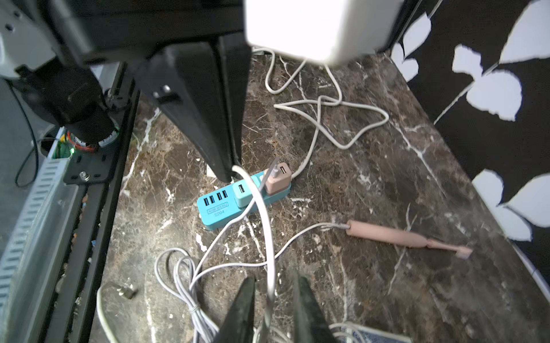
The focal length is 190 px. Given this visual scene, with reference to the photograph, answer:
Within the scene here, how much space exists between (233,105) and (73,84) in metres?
0.33

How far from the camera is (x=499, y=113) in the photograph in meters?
0.39

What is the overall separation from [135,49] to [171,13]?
0.02 m

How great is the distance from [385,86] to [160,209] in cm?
62.0

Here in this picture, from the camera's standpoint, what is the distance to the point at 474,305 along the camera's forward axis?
309 mm

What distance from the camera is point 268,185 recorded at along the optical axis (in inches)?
11.68

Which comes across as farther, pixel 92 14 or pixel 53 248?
pixel 53 248

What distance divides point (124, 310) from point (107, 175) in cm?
20.8

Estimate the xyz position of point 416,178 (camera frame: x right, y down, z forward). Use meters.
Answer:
(0.305, 0.004, 0.409)

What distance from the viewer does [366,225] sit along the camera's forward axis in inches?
13.06

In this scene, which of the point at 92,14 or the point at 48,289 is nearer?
the point at 92,14

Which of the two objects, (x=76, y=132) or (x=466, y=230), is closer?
(x=76, y=132)

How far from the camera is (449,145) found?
19.13 inches

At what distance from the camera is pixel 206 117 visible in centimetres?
10.1

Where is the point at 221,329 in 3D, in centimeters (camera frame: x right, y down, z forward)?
(-1.7, 4.7, 6.3)

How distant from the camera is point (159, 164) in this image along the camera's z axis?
1.206ft

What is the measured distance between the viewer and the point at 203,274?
0.962ft

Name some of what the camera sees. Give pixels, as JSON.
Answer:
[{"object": "cable", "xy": [266, 226]}]
